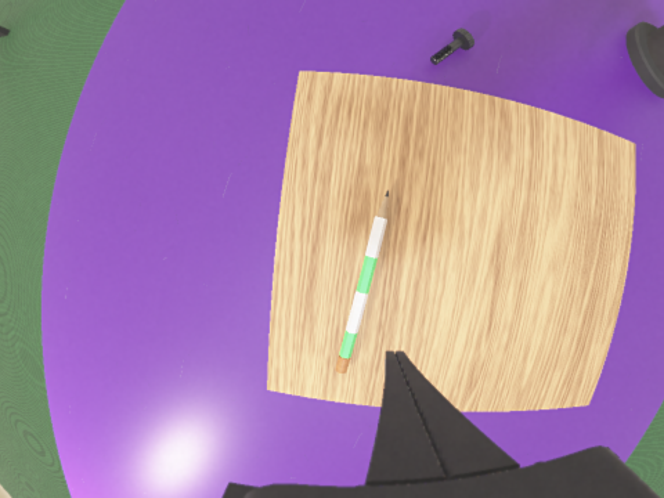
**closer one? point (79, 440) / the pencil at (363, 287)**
pencil at (363, 287)

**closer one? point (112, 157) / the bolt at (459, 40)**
bolt at (459, 40)

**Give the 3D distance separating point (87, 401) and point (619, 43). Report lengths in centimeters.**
74.6

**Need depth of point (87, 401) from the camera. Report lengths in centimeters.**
29.4

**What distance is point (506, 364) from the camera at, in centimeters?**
23.5

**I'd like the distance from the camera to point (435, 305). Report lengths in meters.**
0.237

